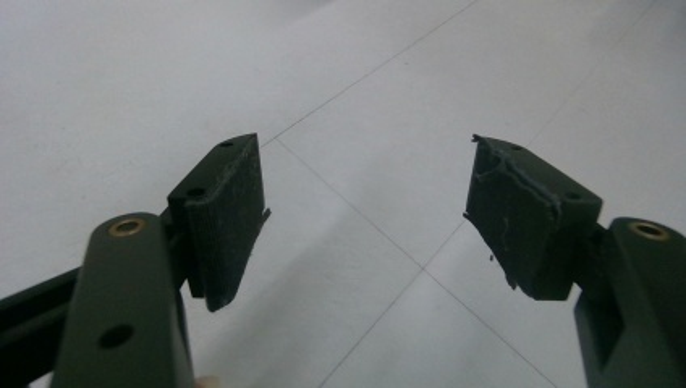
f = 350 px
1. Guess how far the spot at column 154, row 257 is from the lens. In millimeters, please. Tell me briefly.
Maybe 67mm.
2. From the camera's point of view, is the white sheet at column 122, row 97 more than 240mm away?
No.
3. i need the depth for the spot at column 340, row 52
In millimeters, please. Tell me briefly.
Depth: 208mm.
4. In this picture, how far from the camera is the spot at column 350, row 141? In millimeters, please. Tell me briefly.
About 175mm.
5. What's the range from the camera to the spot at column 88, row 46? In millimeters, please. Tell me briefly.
Roughly 192mm.
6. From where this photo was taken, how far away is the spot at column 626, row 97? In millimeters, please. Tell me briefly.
Approximately 211mm.
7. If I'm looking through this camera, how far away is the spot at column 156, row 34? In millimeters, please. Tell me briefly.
Roughly 202mm from the viewpoint.
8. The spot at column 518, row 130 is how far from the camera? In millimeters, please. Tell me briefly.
Looks like 189mm.
